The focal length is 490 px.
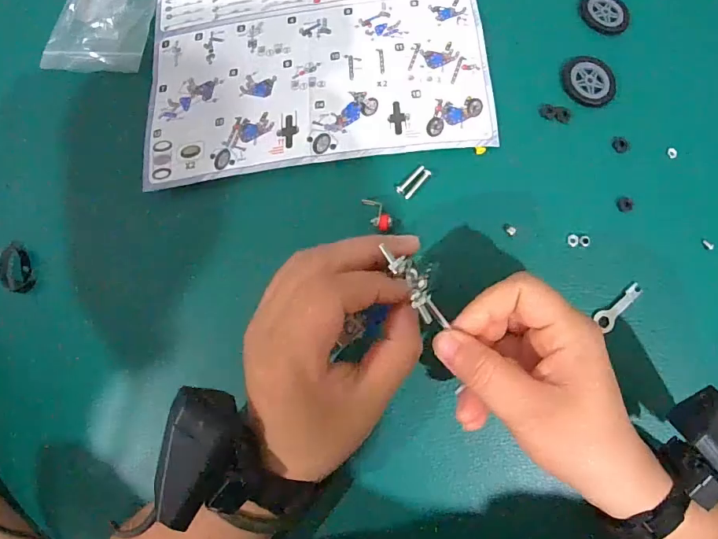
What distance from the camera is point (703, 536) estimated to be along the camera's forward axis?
0.18 metres

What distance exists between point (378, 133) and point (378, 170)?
0.077ft

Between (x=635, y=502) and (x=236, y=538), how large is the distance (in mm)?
218

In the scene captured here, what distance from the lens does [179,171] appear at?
297 millimetres

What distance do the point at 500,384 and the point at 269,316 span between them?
104mm

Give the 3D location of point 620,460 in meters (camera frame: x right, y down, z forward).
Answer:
(0.120, 0.089, 0.189)

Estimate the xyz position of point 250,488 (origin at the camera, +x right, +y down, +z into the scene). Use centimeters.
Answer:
(-5.5, 10.3, 21.1)

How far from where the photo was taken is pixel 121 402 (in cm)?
29.7

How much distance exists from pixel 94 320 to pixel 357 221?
0.20 meters

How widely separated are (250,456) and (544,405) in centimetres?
13.5

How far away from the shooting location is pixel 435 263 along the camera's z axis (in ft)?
0.93

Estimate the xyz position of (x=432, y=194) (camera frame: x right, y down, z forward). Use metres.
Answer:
(0.043, -0.045, 0.286)

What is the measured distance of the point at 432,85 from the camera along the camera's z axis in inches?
11.40

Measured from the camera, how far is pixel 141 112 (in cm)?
30.6

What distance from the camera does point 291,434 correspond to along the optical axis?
20.1 centimetres

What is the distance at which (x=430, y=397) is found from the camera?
0.28 metres

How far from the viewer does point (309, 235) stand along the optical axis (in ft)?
0.95
